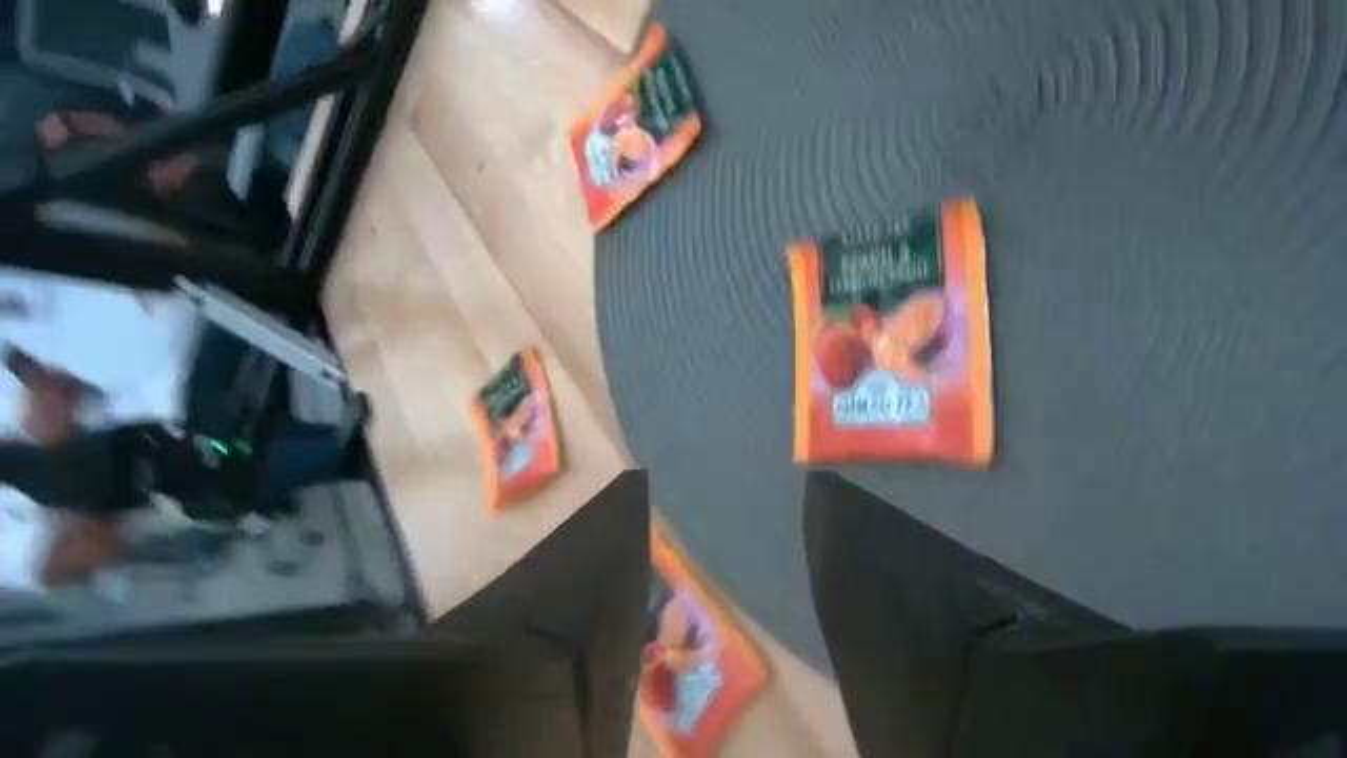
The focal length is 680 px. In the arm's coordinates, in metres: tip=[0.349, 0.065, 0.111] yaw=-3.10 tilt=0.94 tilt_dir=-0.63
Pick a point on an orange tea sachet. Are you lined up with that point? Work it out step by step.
Orange tea sachet: pixel (891, 281)
Going straight down, the gripper lands at: (1014, 498)
Gap right in the picture ≈ -0.030 m
Gap up in the picture ≈ 0.068 m
Picture right, in the arm's axes = (cos(yaw), sin(yaw)) = (cos(-3.10), sin(-3.10)) = (-0.999, -0.042)
Picture up, in the arm's axes = (-sin(yaw), cos(yaw)) = (0.042, -0.999)
Move = gap right * picture right + gap up * picture up = -0.030 * (-0.999, -0.042) + 0.068 * (0.042, -0.999) = (0.033, -0.067) m
Target = tip + move = (0.349, 0.065) + (0.033, -0.067) = (0.382, -0.002) m
Length of the move = sqrt(0.033^2 + (-0.067)^2) = 0.075 m
Lined up (within 0.02 m)? 0.075 >= 0.02, so no
